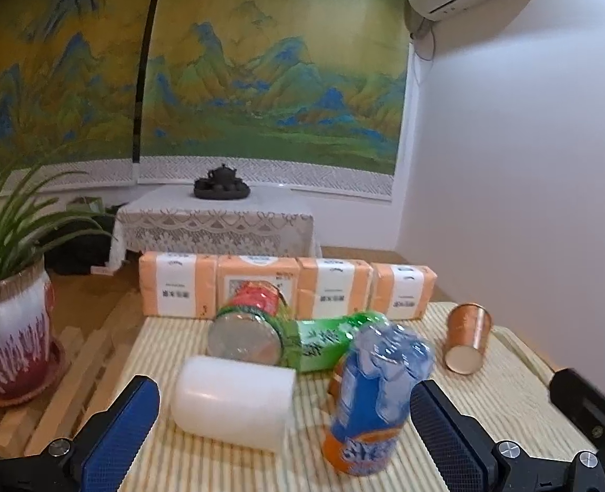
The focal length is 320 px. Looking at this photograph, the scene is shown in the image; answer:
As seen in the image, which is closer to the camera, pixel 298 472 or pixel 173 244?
pixel 298 472

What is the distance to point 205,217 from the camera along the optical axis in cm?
107.4

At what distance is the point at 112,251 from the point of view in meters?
1.033

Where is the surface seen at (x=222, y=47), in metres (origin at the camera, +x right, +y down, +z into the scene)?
(-0.409, -1.097, 1.485)

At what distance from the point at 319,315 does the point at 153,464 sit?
32.1 cm

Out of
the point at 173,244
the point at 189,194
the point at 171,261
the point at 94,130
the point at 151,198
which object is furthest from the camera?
the point at 94,130

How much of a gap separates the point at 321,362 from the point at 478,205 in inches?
48.49

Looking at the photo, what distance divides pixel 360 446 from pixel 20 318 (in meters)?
0.334

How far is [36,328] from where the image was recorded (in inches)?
9.47

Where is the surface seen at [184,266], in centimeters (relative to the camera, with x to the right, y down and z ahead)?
(-15.8, 2.5, 41.5)

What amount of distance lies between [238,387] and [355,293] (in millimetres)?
286

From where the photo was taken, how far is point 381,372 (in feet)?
0.646

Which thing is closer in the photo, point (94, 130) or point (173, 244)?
point (173, 244)

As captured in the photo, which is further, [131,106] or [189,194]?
[131,106]

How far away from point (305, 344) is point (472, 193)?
1.281m

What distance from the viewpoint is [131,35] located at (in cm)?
134.0

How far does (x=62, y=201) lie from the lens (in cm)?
153.2

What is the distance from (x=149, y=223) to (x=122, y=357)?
786 mm

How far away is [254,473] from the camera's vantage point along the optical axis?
21.5 cm

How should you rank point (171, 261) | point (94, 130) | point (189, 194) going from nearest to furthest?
point (171, 261), point (189, 194), point (94, 130)

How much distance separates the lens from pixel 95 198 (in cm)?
152.8

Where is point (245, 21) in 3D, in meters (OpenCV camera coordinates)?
(-0.289, -1.251, 1.455)

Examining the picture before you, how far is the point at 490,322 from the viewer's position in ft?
1.331
